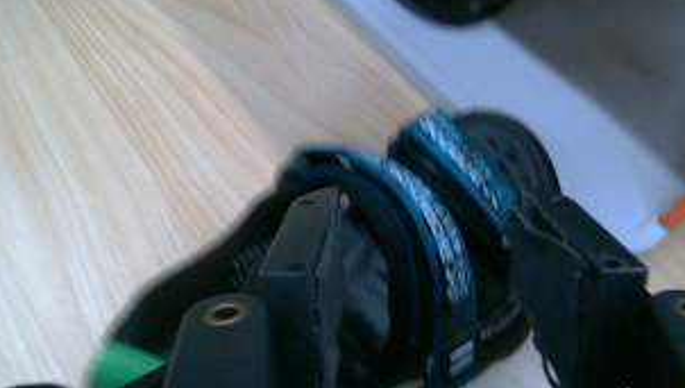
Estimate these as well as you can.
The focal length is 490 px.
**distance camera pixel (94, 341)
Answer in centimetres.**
About 18.7 centimetres.

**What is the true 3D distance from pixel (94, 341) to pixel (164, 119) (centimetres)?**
About 10.2 centimetres.

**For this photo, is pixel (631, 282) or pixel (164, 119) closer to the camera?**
Pixel (631, 282).

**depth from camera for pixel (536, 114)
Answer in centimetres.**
About 23.2 centimetres.

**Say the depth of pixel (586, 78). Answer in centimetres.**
About 24.6 centimetres.

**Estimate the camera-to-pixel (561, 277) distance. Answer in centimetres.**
About 7.7 centimetres.

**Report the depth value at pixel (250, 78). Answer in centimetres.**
About 25.1 centimetres.

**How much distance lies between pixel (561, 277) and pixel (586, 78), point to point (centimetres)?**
About 20.6 centimetres.

